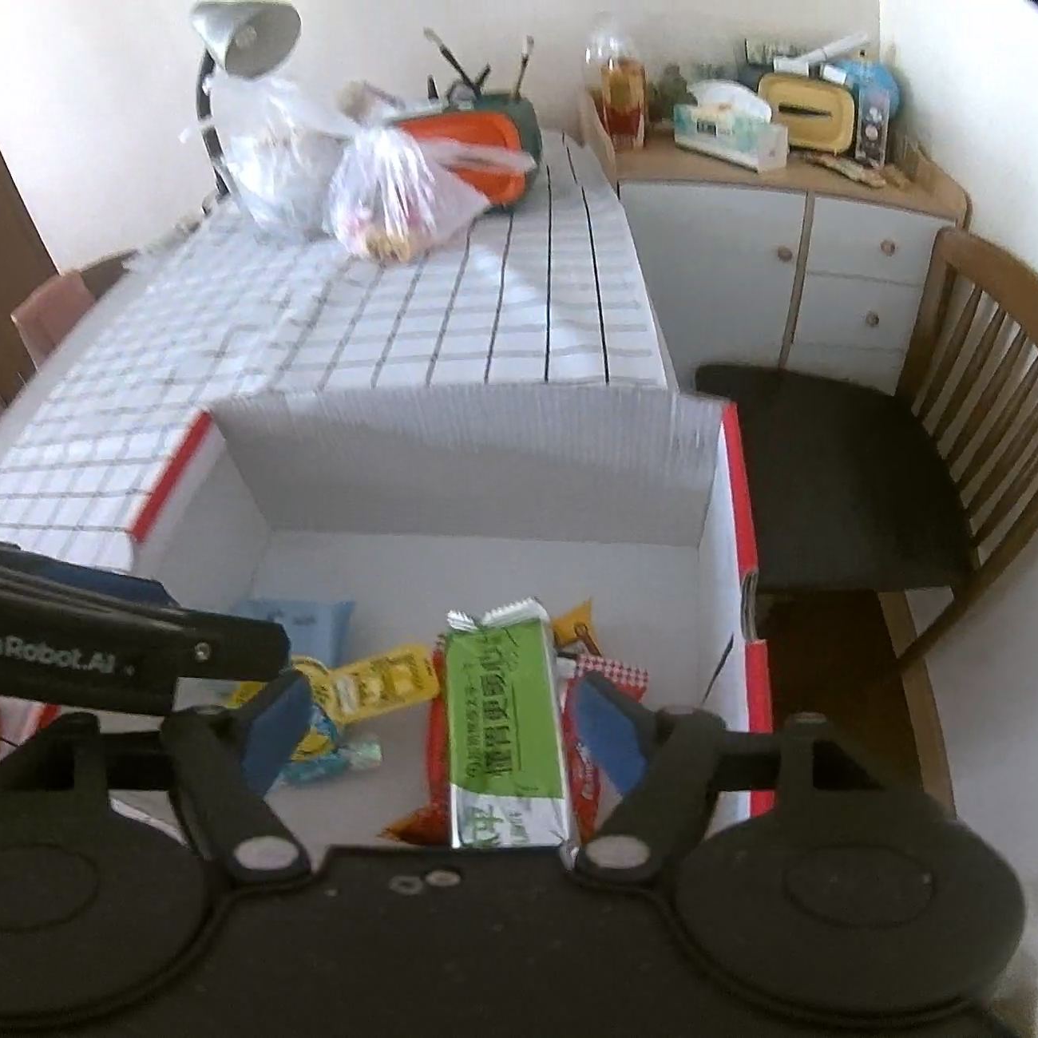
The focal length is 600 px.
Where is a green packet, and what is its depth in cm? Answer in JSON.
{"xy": [508, 780], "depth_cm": 21.2}
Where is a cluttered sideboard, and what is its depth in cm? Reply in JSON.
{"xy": [801, 268], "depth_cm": 70.8}
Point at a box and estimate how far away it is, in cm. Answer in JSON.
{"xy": [415, 506], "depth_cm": 34.5}
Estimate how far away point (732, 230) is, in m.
0.69
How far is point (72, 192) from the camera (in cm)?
98.0
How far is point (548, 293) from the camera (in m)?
0.52
